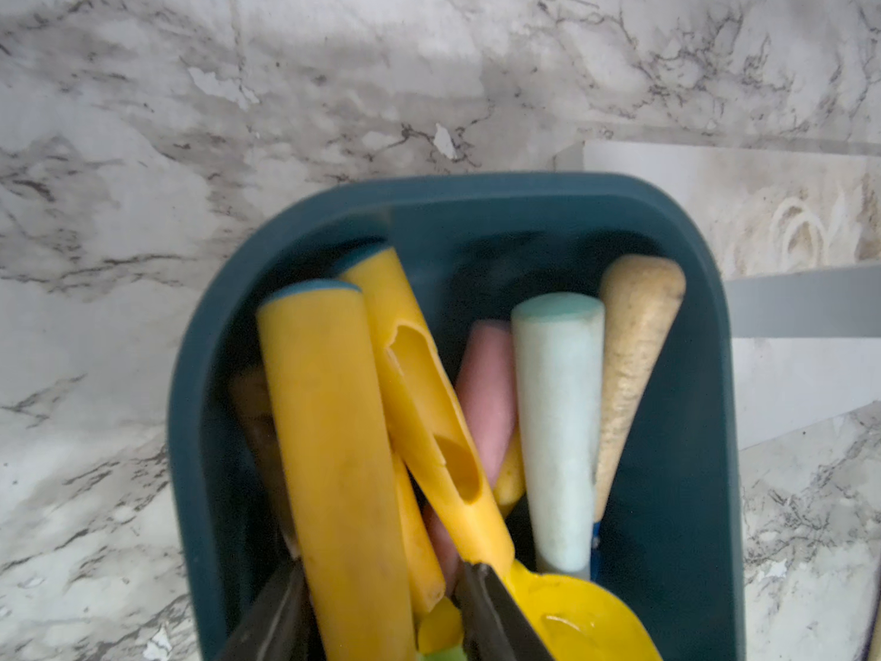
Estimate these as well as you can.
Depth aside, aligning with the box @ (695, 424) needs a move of 4.3 inches to the right and 0.2 inches up.
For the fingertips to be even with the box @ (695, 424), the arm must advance 2.0 inches.
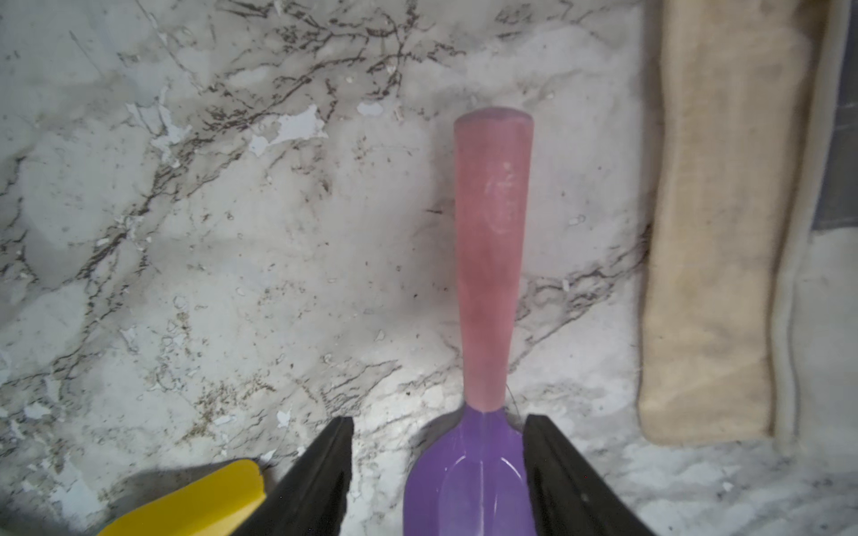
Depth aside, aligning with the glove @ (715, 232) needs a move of 4.6 inches to the right and 1.8 inches up.
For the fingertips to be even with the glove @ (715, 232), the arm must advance 2.1 inches.
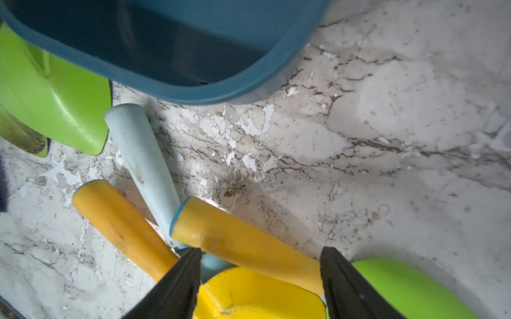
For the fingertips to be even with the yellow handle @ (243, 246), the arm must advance 0.4 inches.
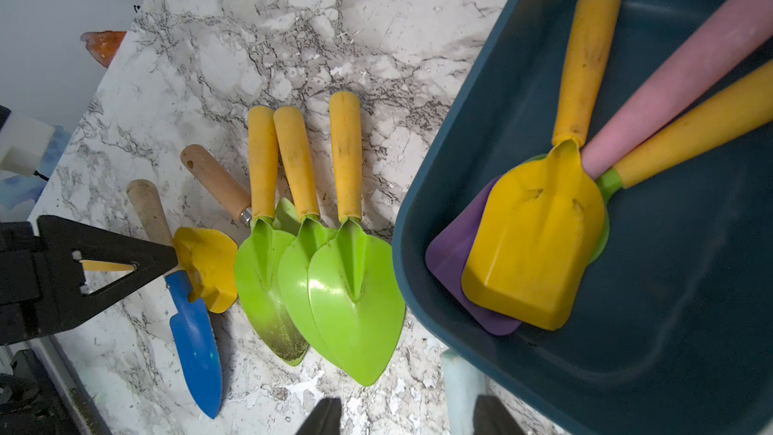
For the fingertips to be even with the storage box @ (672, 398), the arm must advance 1.4 inches.
